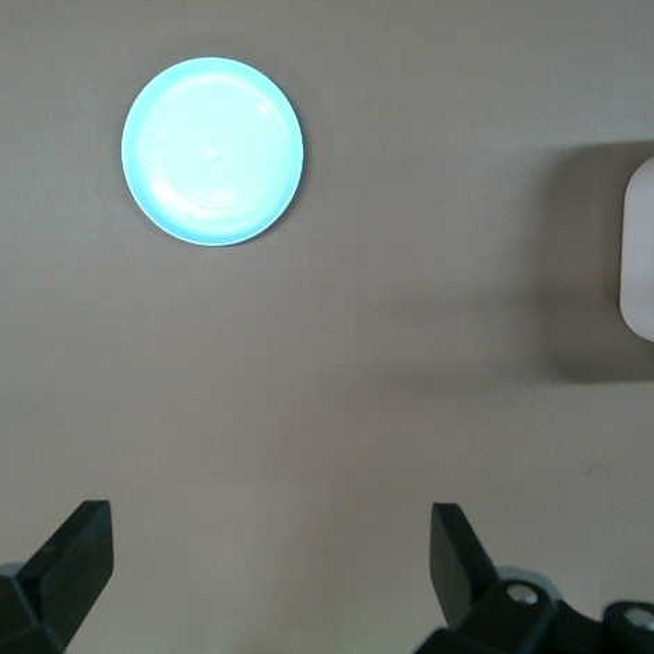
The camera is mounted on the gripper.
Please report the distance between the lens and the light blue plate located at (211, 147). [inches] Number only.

22.0

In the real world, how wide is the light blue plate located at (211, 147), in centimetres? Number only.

18.4

